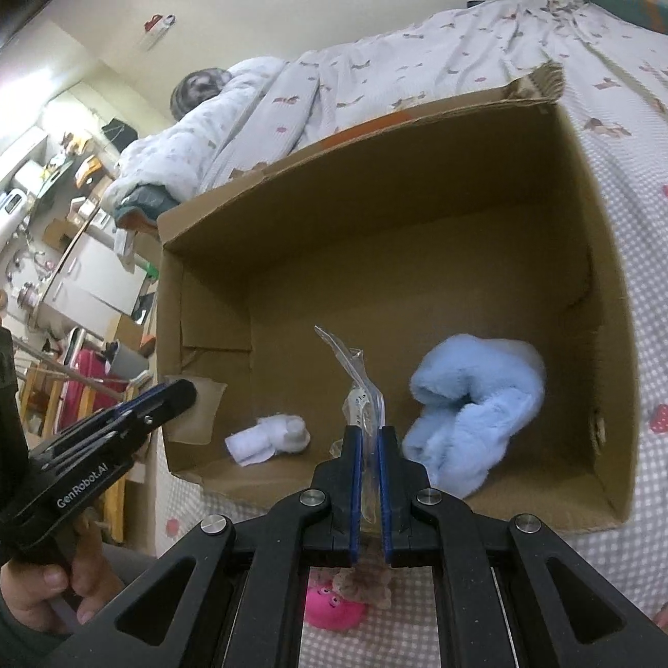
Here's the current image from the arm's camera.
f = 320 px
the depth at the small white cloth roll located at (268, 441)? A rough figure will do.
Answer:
0.24 metres
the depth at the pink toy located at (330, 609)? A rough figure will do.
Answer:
0.16 metres
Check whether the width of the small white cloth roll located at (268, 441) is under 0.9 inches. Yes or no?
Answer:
no
